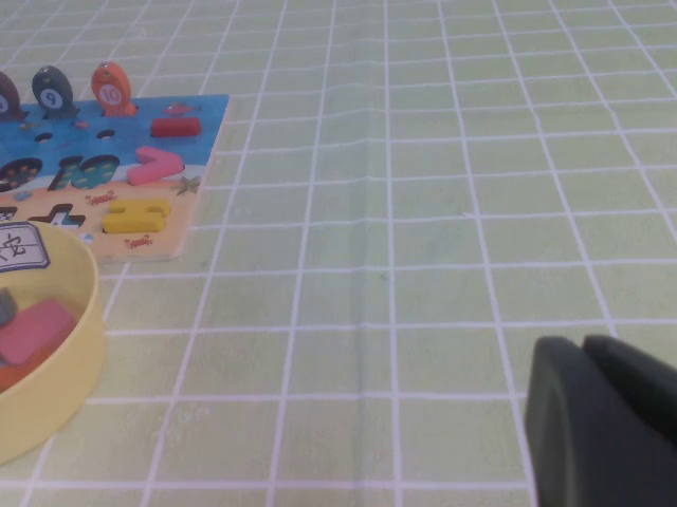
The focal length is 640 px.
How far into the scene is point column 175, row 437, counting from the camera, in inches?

10.3 in

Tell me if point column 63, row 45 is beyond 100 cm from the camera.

no

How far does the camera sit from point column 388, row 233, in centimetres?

34.6 cm

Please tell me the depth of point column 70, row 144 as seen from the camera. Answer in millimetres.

448 mm

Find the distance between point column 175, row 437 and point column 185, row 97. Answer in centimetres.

30.0 cm

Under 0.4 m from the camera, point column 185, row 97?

no

